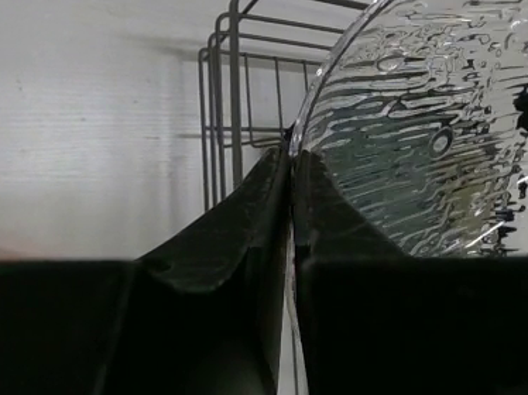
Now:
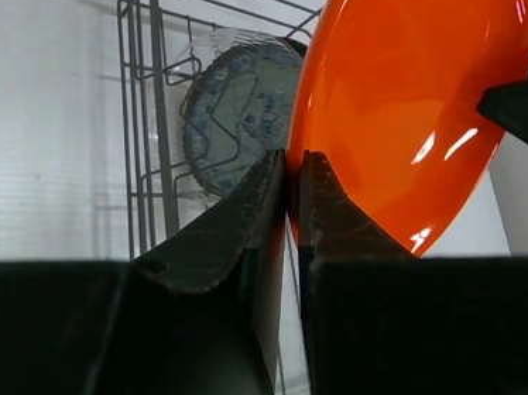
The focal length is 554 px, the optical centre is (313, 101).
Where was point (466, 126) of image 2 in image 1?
moved
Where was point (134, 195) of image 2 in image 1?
hidden
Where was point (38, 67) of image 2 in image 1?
[117, 135]
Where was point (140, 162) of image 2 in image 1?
hidden
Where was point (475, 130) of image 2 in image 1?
moved
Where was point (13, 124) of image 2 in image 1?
[91, 205]
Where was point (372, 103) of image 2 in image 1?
moved
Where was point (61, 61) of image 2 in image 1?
[140, 125]
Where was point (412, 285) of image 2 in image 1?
on the gripper
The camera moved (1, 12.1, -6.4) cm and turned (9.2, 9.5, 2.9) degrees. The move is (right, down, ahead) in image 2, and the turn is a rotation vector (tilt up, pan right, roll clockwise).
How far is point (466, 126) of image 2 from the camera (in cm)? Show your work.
Same point in image 1: it moved, so can't triangulate
Depth by eye ≈ 22.2 cm
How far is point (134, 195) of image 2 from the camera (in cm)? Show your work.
Same point in image 1: hidden, so can't triangulate
Depth by eye ≈ 44.5 cm
